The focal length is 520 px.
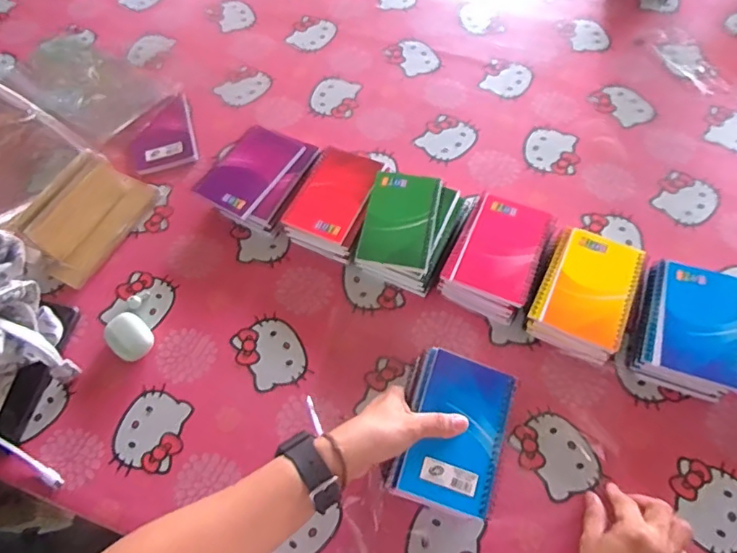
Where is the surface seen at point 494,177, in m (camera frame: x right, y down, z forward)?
(0.168, -0.132, 0.694)

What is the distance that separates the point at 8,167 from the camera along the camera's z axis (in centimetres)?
72.0

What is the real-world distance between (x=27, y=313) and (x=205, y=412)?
22.5 cm

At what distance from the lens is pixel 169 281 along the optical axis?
62.4 cm

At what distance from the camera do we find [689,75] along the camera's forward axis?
2.551ft

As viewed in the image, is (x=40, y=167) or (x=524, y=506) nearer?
(x=524, y=506)

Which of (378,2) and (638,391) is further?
(378,2)

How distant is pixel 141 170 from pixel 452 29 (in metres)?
0.534

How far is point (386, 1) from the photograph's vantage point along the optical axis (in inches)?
34.58

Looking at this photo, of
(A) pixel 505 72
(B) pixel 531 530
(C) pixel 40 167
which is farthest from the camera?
(A) pixel 505 72

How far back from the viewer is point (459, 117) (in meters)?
0.742

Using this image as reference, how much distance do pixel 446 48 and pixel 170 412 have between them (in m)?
0.664

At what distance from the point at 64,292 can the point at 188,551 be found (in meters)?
0.389

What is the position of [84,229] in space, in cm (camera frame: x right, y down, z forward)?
(-35.1, -5.9, 64.0)

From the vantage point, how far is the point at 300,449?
0.422 metres

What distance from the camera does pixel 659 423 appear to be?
53.8 cm

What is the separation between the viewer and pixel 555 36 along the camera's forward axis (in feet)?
2.704

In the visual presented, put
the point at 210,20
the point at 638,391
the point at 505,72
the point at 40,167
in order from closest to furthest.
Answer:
the point at 638,391 < the point at 40,167 < the point at 505,72 < the point at 210,20

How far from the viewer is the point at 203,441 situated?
1.773 feet

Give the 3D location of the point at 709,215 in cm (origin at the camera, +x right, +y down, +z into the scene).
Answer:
(43.0, -7.7, 65.5)

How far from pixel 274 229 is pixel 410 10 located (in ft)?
1.591

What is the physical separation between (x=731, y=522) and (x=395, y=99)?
0.637 metres

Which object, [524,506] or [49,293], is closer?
[524,506]
